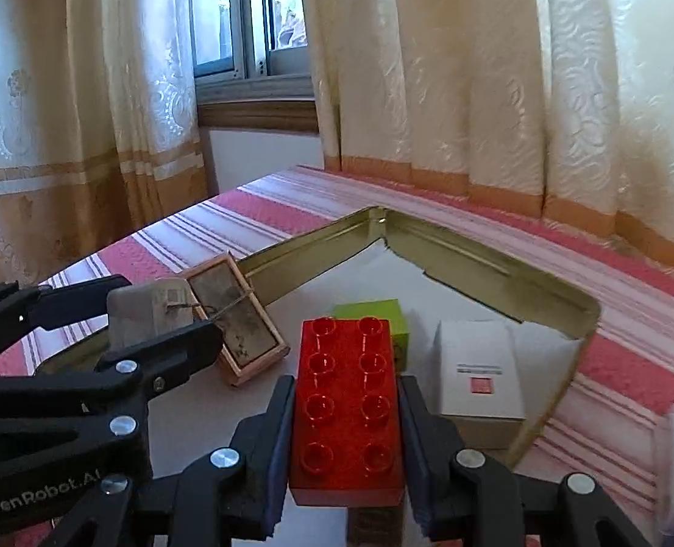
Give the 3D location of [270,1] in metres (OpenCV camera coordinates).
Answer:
(-0.155, -0.632, 0.689)

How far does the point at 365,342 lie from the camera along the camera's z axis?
12.1 cm

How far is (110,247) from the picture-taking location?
15.91 inches

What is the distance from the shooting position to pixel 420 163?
1.521 ft

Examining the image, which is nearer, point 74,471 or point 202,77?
point 74,471

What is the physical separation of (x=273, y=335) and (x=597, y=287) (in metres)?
0.285

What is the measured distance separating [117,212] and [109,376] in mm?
1099

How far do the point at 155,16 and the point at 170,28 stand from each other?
5.1cm

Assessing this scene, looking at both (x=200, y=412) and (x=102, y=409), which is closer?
(x=102, y=409)

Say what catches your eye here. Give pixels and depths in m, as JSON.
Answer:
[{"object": "red studded brick", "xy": [347, 413], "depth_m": 0.101}, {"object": "white box", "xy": [480, 383], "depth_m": 0.166}, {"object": "brown framed block", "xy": [239, 325], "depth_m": 0.208}]

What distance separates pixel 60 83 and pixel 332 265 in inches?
39.44

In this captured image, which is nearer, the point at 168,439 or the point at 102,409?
the point at 102,409

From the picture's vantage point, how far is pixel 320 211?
1.441 ft

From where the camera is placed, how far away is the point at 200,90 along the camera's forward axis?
2.775 ft

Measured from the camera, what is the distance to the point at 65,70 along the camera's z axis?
27.52 inches

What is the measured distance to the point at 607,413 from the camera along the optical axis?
0.173 m

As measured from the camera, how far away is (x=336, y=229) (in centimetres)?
28.9

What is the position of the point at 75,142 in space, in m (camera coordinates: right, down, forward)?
(-0.720, -0.371, 0.802)
